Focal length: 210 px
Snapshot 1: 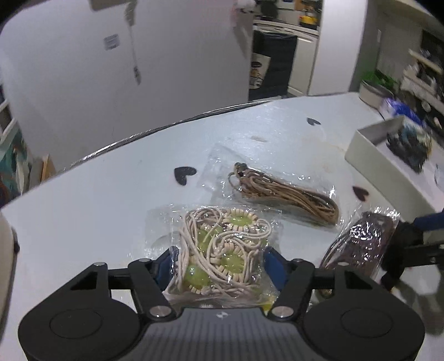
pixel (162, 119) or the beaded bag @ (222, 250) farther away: pixel (162, 119)
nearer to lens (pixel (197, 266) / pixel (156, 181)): pixel (197, 266)
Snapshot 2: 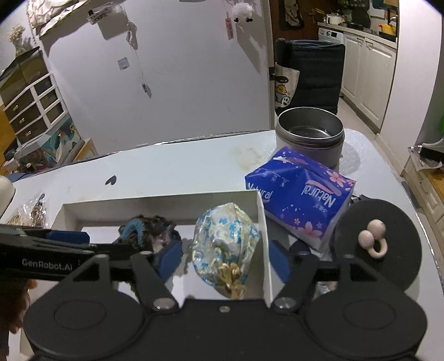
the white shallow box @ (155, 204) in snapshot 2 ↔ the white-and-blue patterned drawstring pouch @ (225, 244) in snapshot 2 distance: 11.7 centimetres
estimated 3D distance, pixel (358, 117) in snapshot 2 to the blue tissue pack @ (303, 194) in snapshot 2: 211.7 centimetres
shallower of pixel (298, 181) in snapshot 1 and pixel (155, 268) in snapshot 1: pixel (155, 268) in snapshot 1
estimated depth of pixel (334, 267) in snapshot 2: 7.6 centimetres
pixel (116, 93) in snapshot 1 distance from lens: 69.2 centimetres
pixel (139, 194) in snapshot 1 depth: 21.8 centimetres
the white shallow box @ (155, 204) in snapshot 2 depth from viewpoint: 25.3 centimetres
